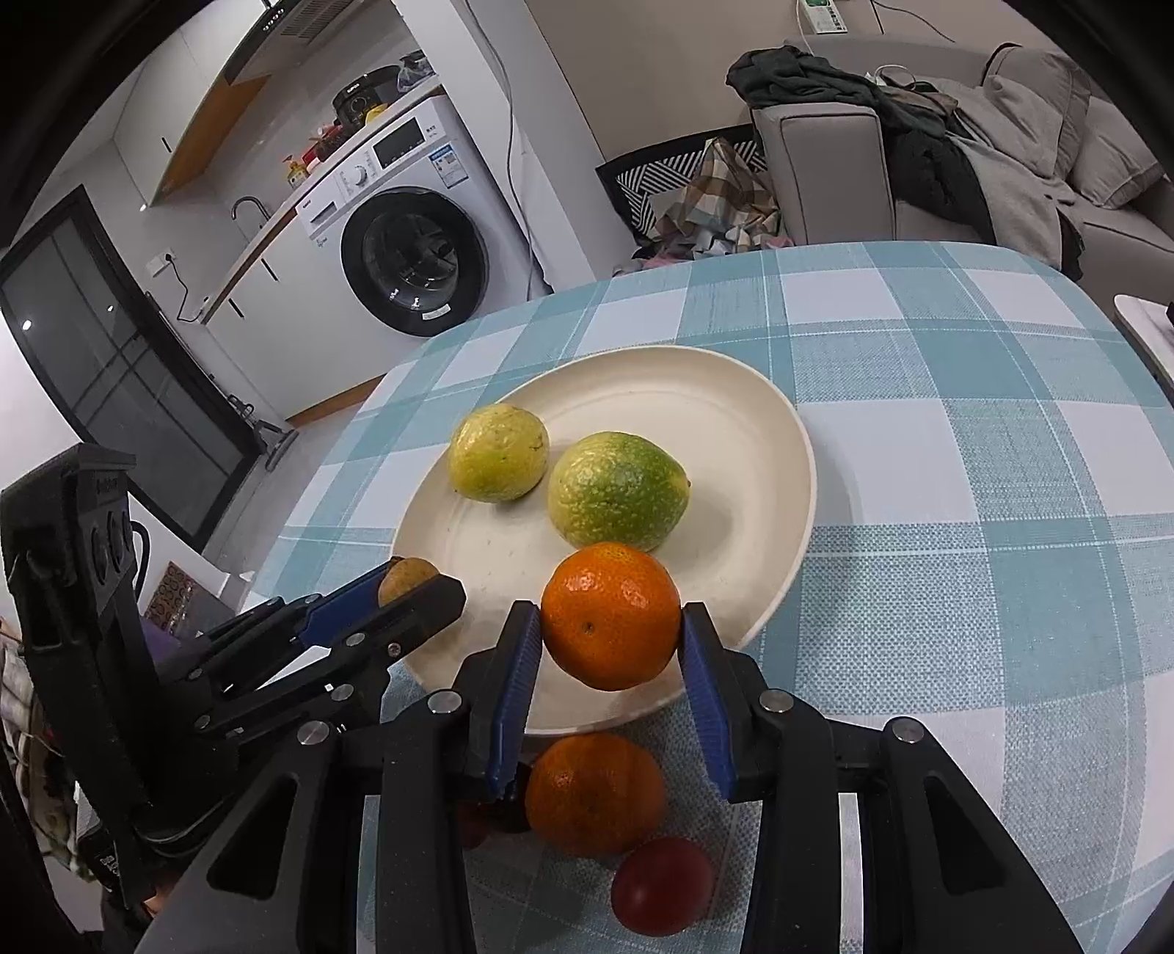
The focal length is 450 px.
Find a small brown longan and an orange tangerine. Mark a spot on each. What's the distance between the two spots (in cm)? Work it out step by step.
Small brown longan: pixel (407, 578), depth: about 16.2 cm
Orange tangerine: pixel (610, 615), depth: about 11.0 cm
Difference across the image: about 7.9 cm
Depth difference = 16.2 - 11.0 = 5.2 cm
Distance = sqrt(difference across the image^2 + depth difference^2) = sqrt(7.9^2 + 5.2^2) = 9.5 cm
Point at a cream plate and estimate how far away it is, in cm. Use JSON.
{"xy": [734, 397], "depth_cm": 19.8}
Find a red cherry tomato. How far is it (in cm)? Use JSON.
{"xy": [664, 884], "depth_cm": 8.6}
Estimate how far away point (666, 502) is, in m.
0.157
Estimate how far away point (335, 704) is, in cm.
9.1
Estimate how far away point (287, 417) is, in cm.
190.2
